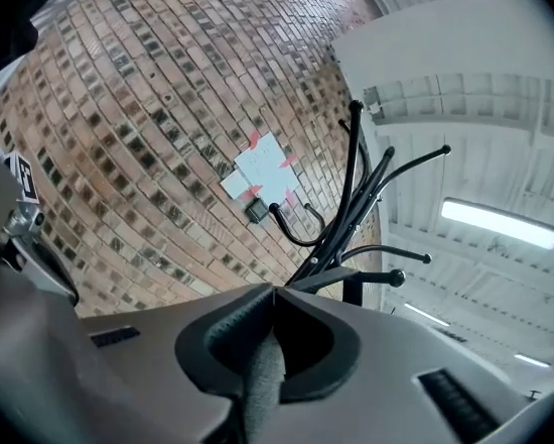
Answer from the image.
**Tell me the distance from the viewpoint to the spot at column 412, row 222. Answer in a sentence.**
The range from the camera to the spot at column 412, row 222 is 161.2 cm.

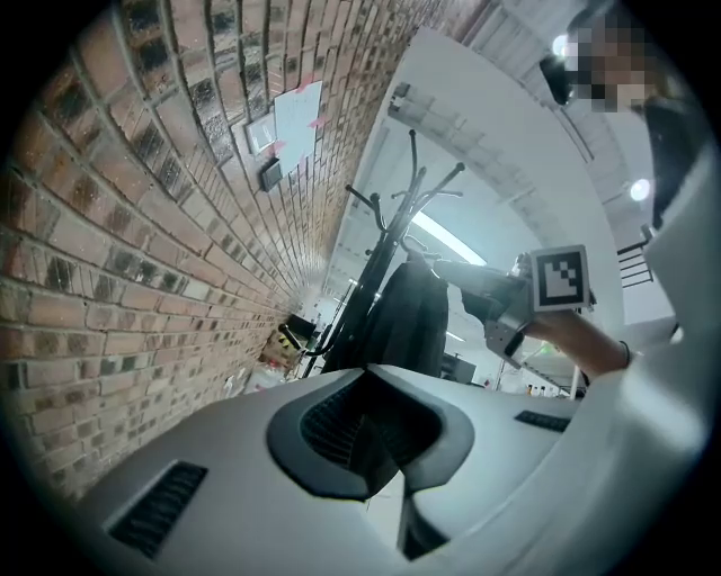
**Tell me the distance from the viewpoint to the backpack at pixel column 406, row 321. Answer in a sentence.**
The range from the camera to the backpack at pixel column 406, row 321 is 24.9 cm.

